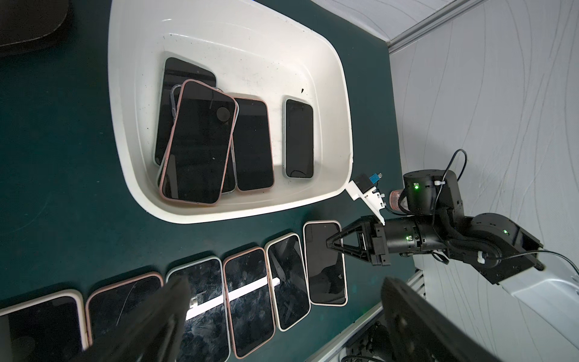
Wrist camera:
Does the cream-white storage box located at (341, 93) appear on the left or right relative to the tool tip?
Right

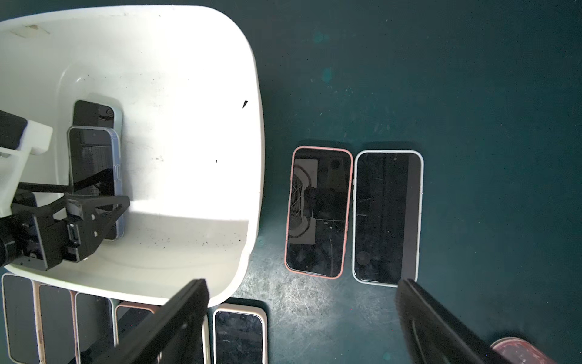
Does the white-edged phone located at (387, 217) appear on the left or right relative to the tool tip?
Right

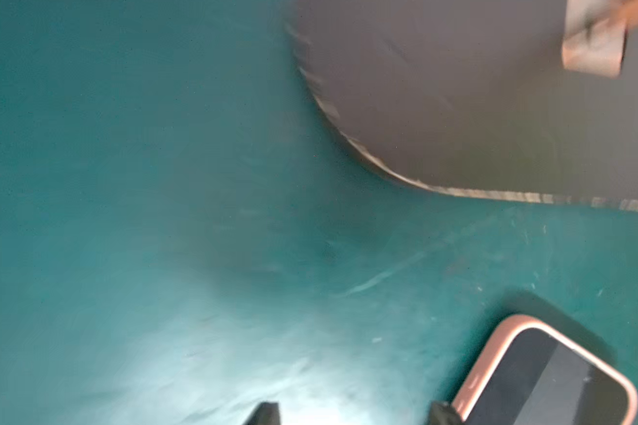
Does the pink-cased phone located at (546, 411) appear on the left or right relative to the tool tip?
Right

